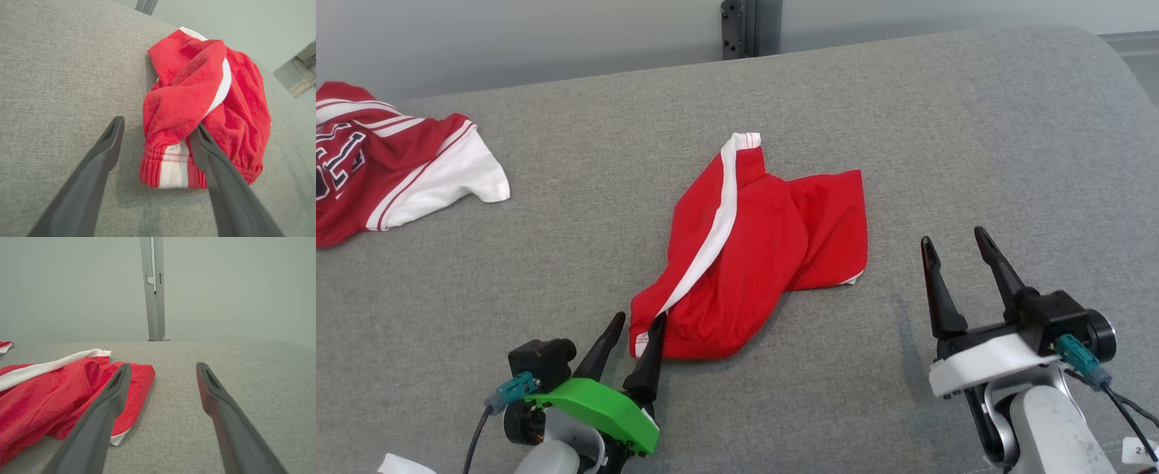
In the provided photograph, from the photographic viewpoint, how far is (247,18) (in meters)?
0.73

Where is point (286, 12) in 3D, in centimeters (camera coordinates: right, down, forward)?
(61.0, -50.4, 74.5)

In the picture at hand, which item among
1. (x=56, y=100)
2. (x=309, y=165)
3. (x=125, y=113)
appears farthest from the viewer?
(x=309, y=165)

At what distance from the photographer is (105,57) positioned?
17.0 centimetres

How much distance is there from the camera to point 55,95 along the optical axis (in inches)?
4.73

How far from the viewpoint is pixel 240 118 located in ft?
0.42

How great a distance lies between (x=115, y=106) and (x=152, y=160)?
66 mm

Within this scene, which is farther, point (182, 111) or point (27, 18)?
point (27, 18)

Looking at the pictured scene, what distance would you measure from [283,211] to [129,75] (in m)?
0.24

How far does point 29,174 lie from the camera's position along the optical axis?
0.296 feet

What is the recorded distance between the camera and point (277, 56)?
1.00 metres

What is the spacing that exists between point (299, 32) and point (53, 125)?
1237 mm

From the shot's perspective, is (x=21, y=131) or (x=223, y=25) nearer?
(x=21, y=131)

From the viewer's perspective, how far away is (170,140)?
101 millimetres

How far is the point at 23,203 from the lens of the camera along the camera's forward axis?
3.28 inches

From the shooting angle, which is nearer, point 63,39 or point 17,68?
point 17,68

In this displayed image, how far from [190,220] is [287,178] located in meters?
0.19

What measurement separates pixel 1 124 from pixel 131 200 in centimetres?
9.9

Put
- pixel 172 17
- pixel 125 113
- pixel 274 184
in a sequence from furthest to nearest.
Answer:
pixel 172 17
pixel 274 184
pixel 125 113

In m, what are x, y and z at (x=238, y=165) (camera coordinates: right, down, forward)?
(0.060, 0.035, 0.124)

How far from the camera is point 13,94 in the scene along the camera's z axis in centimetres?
10.6

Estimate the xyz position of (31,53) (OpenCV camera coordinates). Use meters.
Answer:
(-0.109, -0.057, 0.129)

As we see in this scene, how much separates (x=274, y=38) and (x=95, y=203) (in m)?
1.14
